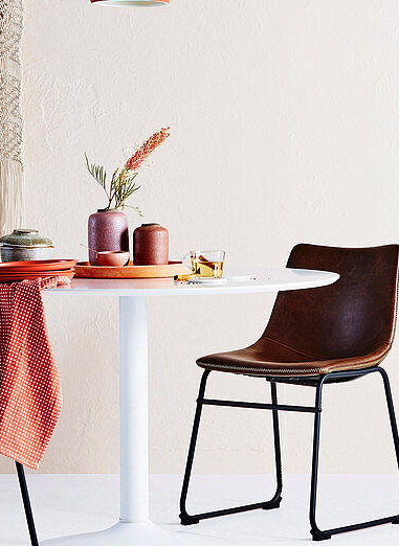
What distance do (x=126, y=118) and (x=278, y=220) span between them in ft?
1.91

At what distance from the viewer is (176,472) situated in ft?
13.3

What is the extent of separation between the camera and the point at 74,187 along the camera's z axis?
13.3 feet

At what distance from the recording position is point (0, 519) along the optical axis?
347cm

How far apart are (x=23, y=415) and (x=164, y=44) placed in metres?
1.61

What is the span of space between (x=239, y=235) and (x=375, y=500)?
3.08 ft

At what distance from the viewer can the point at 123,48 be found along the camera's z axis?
4.02 metres

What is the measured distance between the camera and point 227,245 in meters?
4.05

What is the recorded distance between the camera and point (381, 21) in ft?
13.0

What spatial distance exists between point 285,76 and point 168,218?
1.92 feet

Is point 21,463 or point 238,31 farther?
point 238,31

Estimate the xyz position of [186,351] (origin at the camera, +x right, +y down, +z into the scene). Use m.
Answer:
(-0.04, 0.25, 4.09)

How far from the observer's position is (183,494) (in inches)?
135

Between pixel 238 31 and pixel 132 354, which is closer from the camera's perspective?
pixel 132 354

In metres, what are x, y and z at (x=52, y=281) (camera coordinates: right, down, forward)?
(-0.31, 0.02, 2.76)

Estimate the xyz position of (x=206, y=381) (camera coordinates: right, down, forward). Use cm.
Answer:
(2, 32, 377)

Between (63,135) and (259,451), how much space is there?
3.86 ft

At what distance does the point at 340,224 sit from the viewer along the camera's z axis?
13.2ft

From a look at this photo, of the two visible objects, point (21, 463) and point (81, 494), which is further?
point (81, 494)

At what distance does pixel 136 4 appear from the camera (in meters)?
3.13

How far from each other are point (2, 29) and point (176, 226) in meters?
0.83
